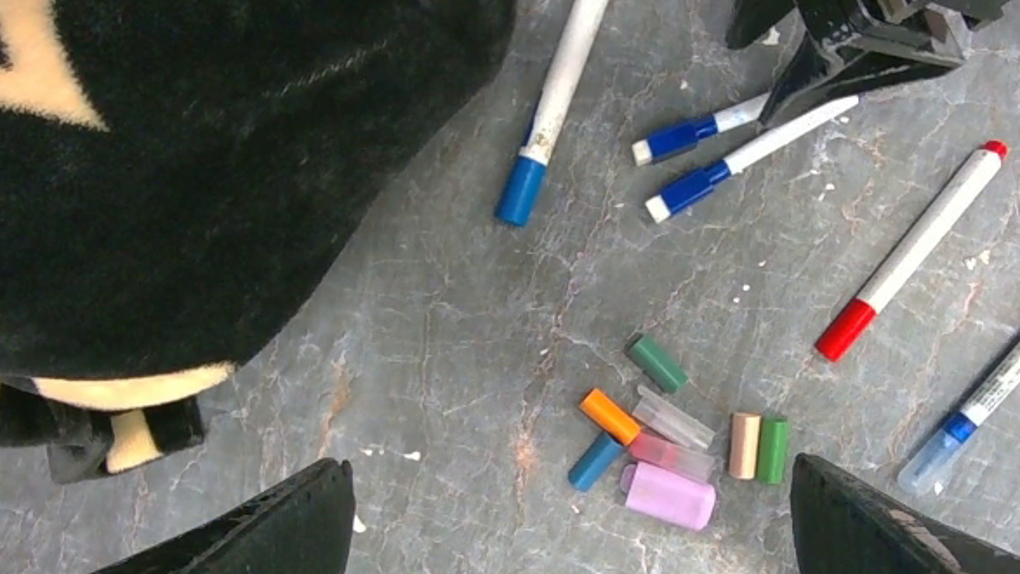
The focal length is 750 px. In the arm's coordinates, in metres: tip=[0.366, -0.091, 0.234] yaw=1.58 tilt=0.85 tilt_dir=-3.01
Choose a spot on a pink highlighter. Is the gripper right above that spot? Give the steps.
Pink highlighter: at (671, 498)
Where the gripper would land: (636, 398)
Error right in the image ≈ 0.018 m
Error up in the image ≈ -0.046 m
Image right, in the arm's axes = (cos(yaw), sin(yaw)) = (cos(1.58), sin(1.58)) = (-0.009, 1.000)
Image up, in the arm's axes = (-sin(yaw), cos(yaw)) = (-1.000, -0.009)
Move = error right * image right + error up * image up = 0.018 * (-0.009, 1.000) + (-0.046) * (-1.000, -0.009) = (0.046, 0.018) m
Target = tip + move = (0.366, -0.091) + (0.046, 0.018) = (0.412, -0.073) m
Distance to move = sqrt(0.046^2 + 0.018^2) = 0.049 m
Lined up (within 0.02 m)? 0.049 >= 0.02, so no
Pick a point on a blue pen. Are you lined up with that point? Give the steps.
Blue pen: at (927, 470)
Where the gripper would land: (636, 398)
Error right in the image ≈ 0.136 m
Error up in the image ≈ -0.033 m
Image right, in the arm's axes = (cos(yaw), sin(yaw)) = (cos(1.58), sin(1.58)) = (-0.009, 1.000)
Image up, in the arm's axes = (-sin(yaw), cos(yaw)) = (-1.000, -0.009)
Move = error right * image right + error up * image up = 0.136 * (-0.009, 1.000) + (-0.033) * (-1.000, -0.009) = (0.032, 0.136) m
Target = tip + move = (0.366, -0.091) + (0.032, 0.136) = (0.398, 0.045) m
Distance to move = sqrt(0.032^2 + 0.136^2) = 0.140 m
Lined up (within 0.02 m)? 0.140 >= 0.02, so no
